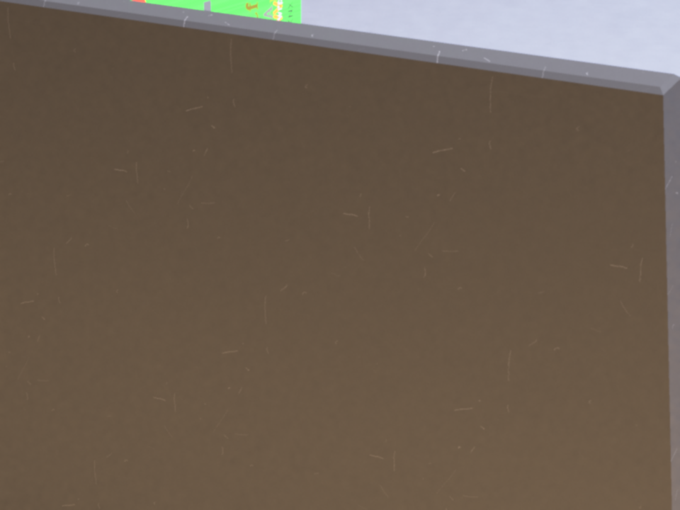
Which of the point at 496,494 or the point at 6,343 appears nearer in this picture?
the point at 496,494

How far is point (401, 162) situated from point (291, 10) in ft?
1.655

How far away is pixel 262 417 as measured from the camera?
16.59 inches

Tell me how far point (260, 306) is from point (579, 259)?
0.080 m

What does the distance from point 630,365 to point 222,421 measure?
0.354ft

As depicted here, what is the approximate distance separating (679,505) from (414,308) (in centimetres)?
6.5

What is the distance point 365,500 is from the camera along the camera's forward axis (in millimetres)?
416

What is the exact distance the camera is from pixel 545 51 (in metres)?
4.212

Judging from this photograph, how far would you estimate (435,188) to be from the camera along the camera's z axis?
0.366 metres

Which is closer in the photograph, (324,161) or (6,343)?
(324,161)

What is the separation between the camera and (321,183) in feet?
1.250

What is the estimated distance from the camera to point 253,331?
0.411 meters

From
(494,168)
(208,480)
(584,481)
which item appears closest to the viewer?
(494,168)

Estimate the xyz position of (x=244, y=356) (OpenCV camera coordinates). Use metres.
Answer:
(-0.021, 0.022, 0.416)

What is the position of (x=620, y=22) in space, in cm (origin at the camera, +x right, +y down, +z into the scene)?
(66.4, -55.0, 451.5)

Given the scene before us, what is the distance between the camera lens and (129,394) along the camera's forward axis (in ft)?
1.451

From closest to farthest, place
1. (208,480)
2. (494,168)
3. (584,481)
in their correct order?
1. (494,168)
2. (584,481)
3. (208,480)

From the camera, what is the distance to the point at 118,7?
0.393 meters

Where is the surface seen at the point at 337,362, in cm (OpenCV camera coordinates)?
(-0.1, 2.3, 40.1)

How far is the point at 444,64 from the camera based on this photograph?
352 mm

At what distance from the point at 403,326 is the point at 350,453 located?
0.039 meters
